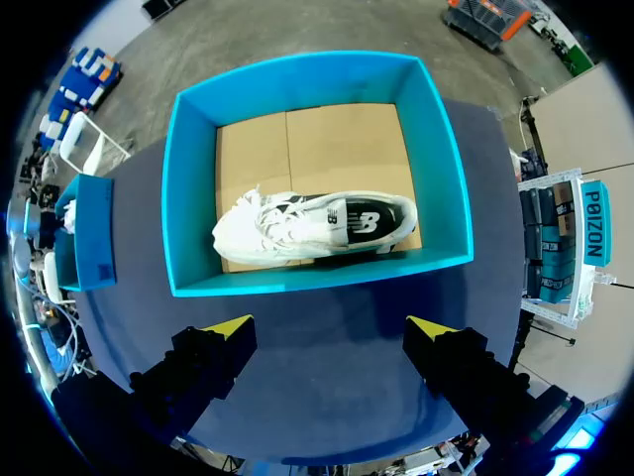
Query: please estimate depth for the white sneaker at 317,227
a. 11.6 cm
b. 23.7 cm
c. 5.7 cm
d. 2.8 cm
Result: b. 23.7 cm
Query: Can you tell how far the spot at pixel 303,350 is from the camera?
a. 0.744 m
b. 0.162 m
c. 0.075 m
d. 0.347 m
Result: d. 0.347 m
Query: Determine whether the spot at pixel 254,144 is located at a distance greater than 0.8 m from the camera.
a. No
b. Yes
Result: a. No
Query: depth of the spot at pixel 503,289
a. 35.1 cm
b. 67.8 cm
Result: a. 35.1 cm
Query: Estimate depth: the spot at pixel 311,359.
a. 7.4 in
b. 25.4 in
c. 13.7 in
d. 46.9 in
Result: c. 13.7 in
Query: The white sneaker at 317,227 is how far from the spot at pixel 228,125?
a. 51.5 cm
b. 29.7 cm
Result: b. 29.7 cm
